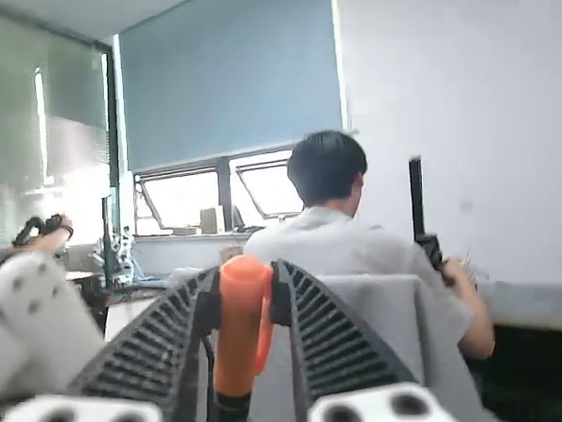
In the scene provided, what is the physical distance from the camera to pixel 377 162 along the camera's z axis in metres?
1.988

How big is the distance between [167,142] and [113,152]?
49.4 centimetres

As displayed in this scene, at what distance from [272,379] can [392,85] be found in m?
1.643

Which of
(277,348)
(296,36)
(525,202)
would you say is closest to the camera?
(277,348)

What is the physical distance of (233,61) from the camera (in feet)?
8.375

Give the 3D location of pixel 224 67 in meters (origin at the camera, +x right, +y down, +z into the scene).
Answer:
(-0.344, -0.876, 2.595)

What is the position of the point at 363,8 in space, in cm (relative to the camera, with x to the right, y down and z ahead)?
(39.0, -95.4, 202.1)

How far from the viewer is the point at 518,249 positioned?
64.89 inches

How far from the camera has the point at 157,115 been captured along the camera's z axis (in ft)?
9.683

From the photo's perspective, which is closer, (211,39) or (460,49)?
(460,49)

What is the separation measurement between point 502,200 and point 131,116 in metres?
2.490

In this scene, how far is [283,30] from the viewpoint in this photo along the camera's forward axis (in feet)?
7.646

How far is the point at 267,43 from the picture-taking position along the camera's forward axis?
240.0 centimetres

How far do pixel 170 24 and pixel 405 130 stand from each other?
6.051 feet

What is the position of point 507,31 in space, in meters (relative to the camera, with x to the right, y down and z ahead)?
(0.878, -0.696, 1.672)

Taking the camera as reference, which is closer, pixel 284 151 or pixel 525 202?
pixel 525 202

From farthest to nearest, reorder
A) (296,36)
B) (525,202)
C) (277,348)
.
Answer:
(296,36) → (525,202) → (277,348)

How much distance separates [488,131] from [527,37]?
1.206 ft

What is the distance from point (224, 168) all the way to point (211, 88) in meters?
0.523

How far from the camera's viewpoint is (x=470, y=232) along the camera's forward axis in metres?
1.747

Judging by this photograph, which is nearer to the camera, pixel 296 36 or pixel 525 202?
pixel 525 202

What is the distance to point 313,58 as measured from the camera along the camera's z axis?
222.7cm

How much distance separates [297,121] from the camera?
2290 millimetres
